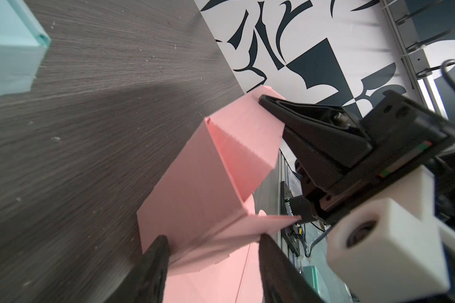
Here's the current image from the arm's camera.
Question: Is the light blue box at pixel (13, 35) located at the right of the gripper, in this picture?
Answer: no

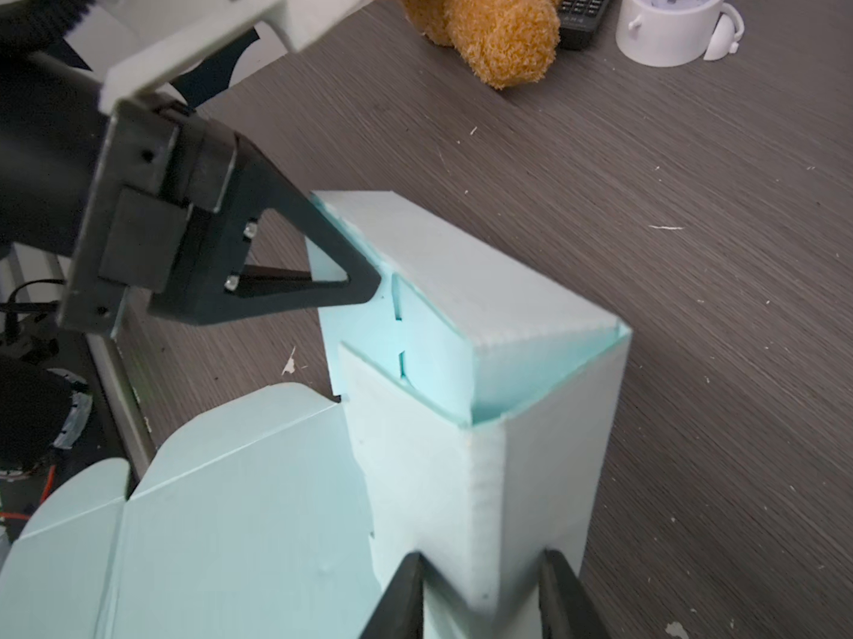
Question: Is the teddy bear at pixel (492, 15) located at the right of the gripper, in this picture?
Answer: yes

